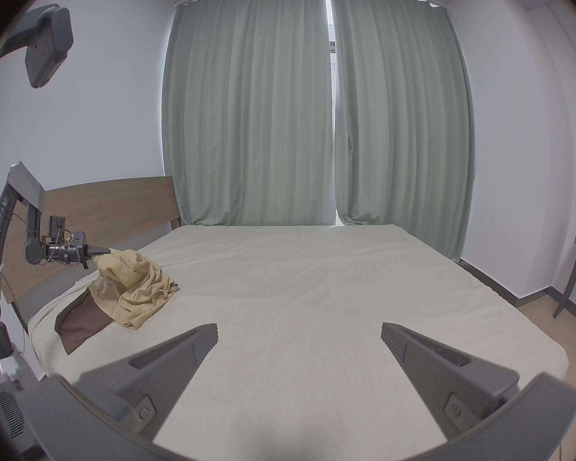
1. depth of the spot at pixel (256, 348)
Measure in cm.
Roughly 36.2 cm.
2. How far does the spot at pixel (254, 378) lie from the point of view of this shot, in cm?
28.6 cm, roughly.
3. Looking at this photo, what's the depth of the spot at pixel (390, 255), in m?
Depth: 0.800 m.
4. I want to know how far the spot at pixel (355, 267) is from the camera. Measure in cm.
Somewhere near 71.2 cm.
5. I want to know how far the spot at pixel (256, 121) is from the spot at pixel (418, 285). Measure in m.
I'd say 1.485 m.
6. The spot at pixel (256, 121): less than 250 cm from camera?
Yes.
